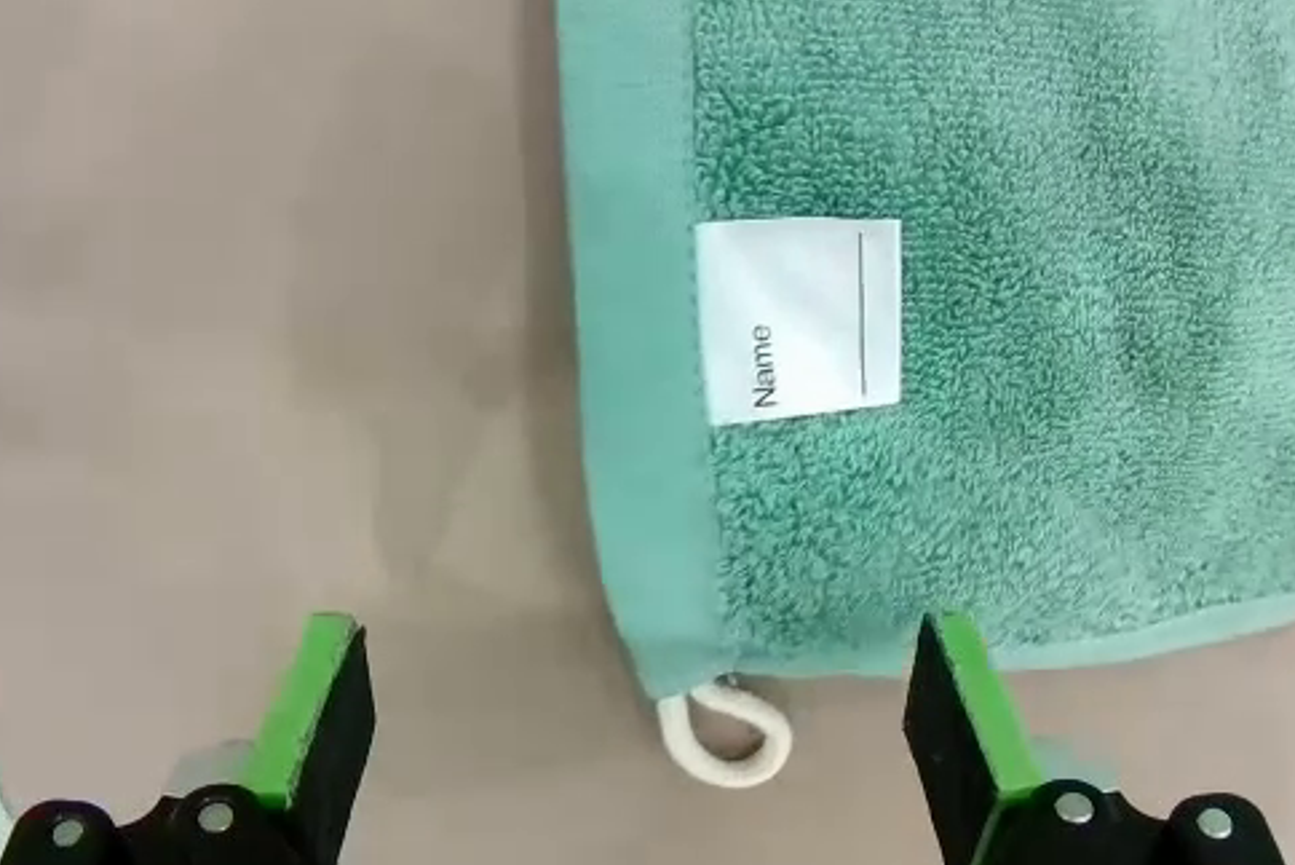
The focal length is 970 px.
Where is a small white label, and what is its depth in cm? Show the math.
Pixel: (801, 320)
Edge pixels: (698, 324), (899, 313)
Size in pixels = √((899 - 698)² + (324 - 313)²) = 201 px
Real size ≈ 3.2 cm
Distance from the camera = focal length · real size / size in pixels = 970 · 3.2 / 201 = 15.4 cm
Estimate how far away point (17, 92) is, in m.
0.132
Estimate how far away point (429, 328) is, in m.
0.148
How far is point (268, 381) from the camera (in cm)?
15.0
